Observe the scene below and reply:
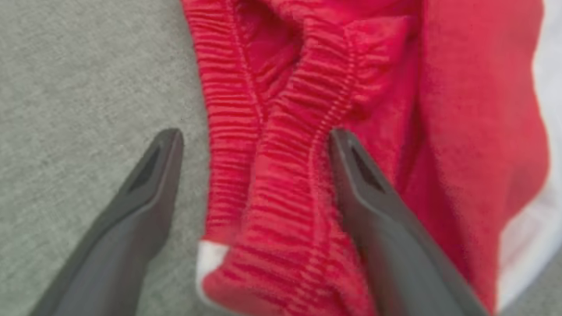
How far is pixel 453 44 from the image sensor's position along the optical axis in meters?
0.106

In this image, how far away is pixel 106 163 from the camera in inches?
3.95

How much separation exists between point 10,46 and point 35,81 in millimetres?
19

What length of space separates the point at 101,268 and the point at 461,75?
0.317 ft

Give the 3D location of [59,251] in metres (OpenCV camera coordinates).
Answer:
(-0.051, 0.022, 0.089)

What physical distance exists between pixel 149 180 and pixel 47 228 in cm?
3.0

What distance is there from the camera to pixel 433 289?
66mm

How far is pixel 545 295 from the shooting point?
0.333 ft

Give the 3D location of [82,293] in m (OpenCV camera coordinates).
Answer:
(-0.032, 0.022, 0.063)

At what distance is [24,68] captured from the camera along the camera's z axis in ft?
0.367

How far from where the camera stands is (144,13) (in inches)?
5.07

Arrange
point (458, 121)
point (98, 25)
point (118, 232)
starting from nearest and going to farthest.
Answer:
point (118, 232), point (458, 121), point (98, 25)

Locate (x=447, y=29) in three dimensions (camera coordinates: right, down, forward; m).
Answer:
(0.048, -0.036, 0.107)

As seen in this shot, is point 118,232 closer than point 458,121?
Yes

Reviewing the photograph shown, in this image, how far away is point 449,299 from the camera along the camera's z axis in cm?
6.5

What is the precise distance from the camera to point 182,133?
10.7 cm

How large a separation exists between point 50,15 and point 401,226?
0.425ft

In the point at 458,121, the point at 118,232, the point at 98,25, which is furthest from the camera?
the point at 98,25

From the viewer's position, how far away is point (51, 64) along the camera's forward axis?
0.113 metres

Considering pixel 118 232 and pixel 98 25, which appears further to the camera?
pixel 98 25

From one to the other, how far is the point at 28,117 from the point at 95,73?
0.022 meters

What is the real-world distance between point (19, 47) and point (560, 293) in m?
0.172
